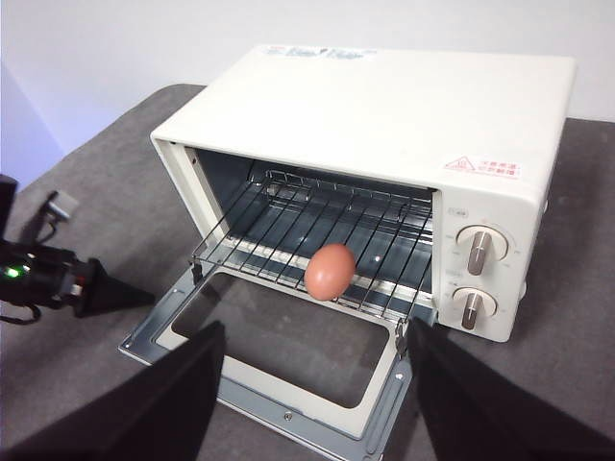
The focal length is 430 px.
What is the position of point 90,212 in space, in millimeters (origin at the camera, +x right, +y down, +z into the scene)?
(-365, -27, 708)

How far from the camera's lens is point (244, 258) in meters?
0.534

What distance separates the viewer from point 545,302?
17.91 inches

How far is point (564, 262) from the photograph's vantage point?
486mm

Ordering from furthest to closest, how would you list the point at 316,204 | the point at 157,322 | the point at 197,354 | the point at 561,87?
1. the point at 316,204
2. the point at 157,322
3. the point at 561,87
4. the point at 197,354

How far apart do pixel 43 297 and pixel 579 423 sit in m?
0.482

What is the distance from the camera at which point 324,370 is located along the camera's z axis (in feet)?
1.456

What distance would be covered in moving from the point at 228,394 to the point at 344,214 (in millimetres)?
261

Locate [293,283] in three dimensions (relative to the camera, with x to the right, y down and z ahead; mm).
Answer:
(-25, 64, 502)

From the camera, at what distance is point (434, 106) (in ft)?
1.246

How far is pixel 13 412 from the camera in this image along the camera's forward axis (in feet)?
1.532

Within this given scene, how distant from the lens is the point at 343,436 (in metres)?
0.388

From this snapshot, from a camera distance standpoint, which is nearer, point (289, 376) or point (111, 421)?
point (111, 421)

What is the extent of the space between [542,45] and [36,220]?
681mm

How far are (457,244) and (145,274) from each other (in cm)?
42.4

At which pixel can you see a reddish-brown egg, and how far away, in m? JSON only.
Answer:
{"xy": [331, 270], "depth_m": 0.406}

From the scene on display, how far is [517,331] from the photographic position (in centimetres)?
43.6

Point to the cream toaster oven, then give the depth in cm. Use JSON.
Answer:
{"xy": [404, 106], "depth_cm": 38.8}

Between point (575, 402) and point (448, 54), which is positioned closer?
point (575, 402)
